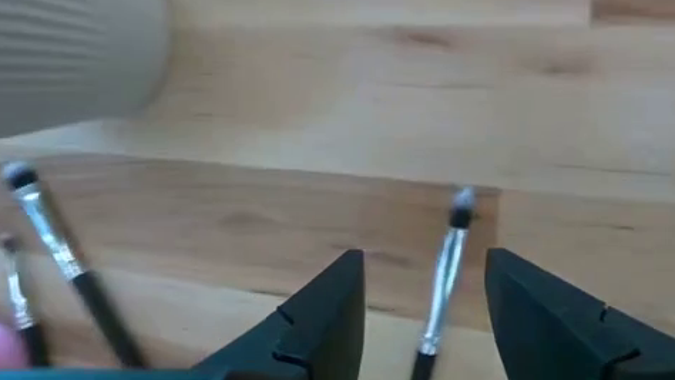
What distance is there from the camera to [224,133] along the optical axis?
0.16 m

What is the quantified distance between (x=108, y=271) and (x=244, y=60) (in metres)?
0.10

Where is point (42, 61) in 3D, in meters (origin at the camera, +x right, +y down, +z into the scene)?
(-0.070, -0.031, 0.117)

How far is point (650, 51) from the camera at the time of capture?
109mm

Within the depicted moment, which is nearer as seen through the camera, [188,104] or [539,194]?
[539,194]

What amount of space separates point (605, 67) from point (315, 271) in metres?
0.11

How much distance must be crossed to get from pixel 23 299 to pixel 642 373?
0.23 meters

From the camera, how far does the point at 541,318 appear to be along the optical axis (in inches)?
2.82

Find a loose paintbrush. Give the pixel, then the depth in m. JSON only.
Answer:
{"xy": [436, 303], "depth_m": 0.141}

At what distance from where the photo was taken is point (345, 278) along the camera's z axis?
0.284 ft

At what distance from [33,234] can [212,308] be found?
0.281 feet

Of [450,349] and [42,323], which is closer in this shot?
[450,349]

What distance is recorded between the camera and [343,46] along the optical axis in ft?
0.46

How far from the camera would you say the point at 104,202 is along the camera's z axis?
184 millimetres

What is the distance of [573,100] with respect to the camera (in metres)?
0.12

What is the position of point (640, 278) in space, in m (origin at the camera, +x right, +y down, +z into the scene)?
(0.083, 0.024, 0.118)

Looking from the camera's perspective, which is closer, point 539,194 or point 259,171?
point 539,194

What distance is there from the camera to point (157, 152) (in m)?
0.17
